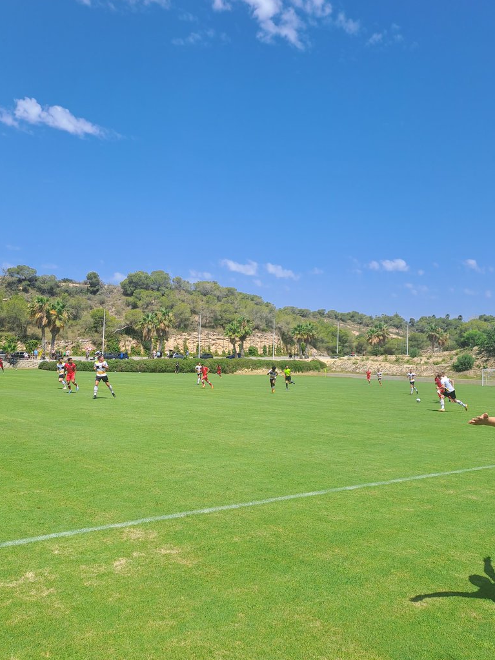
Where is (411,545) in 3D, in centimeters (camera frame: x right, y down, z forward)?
(187, 247, 627)

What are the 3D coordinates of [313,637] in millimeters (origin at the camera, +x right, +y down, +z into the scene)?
(509, 2357, 4171)

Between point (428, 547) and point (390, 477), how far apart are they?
147 inches

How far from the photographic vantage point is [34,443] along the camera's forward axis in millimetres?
12287

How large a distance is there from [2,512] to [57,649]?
145 inches

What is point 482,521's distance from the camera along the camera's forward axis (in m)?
7.34

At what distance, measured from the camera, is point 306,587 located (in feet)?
16.5

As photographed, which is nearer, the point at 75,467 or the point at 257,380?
the point at 75,467

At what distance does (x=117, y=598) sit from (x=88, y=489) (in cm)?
388

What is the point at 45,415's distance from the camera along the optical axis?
17.8 meters

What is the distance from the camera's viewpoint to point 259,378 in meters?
62.1

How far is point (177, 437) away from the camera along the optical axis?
13727mm

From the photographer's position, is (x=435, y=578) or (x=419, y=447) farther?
(x=419, y=447)

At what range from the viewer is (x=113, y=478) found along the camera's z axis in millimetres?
9149

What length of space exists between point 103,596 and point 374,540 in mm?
3210

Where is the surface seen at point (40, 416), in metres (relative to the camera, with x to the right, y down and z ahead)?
(-6.62, 2.80, 17.36)

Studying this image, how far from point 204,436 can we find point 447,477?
6185 millimetres

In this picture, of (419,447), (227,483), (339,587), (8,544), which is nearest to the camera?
(339,587)

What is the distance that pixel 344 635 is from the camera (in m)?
4.21

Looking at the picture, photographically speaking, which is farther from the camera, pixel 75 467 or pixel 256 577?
pixel 75 467

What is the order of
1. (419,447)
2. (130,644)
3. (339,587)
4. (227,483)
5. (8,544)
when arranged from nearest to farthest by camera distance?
1. (130,644)
2. (339,587)
3. (8,544)
4. (227,483)
5. (419,447)

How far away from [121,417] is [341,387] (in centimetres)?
3024

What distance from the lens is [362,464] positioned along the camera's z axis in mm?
10932
